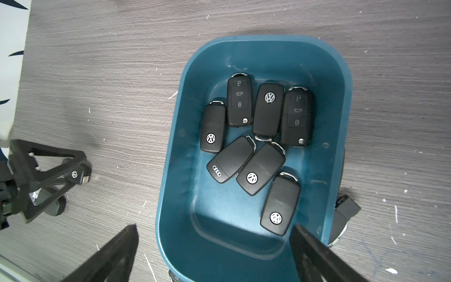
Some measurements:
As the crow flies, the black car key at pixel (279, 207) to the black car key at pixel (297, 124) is 9.4 centimetres.
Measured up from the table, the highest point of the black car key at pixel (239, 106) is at 2.5 centimetres.
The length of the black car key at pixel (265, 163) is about 6.9 centimetres.
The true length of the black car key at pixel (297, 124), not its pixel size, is 6.7 centimetres.
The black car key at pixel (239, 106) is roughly 3.1 centimetres across.
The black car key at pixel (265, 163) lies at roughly 19.5 centimetres from the camera.
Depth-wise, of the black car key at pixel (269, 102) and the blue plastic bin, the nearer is the black car key.
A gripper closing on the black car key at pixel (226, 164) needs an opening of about 3.2 centimetres.
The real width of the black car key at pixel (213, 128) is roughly 3.3 centimetres.
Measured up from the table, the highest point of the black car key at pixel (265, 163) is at 2.1 centimetres.
